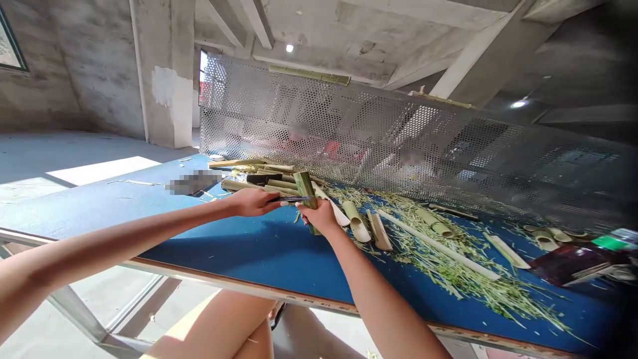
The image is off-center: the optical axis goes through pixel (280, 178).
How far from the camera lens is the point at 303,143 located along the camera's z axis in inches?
53.42

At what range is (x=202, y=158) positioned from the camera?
69.7 centimetres

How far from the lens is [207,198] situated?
412 mm

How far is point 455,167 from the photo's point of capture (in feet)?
5.41

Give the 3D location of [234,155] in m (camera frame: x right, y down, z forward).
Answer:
(-0.247, -0.165, 0.853)

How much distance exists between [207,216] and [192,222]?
0.02m

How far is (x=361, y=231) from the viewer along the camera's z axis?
404 millimetres

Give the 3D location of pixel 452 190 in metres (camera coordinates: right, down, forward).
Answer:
(1.270, 0.119, 1.174)

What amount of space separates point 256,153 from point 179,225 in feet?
2.86

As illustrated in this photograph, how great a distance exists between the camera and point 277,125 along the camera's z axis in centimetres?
150.6

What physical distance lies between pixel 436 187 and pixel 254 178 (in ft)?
4.54

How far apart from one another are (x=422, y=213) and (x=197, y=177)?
846 mm

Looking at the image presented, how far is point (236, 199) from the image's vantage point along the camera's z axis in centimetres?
29.8

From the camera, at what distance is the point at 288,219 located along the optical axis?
0.40 metres

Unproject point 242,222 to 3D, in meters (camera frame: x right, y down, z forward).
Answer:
(-0.086, 0.128, 0.353)

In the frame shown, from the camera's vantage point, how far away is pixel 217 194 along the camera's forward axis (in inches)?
17.13

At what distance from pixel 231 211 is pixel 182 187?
23.9 centimetres
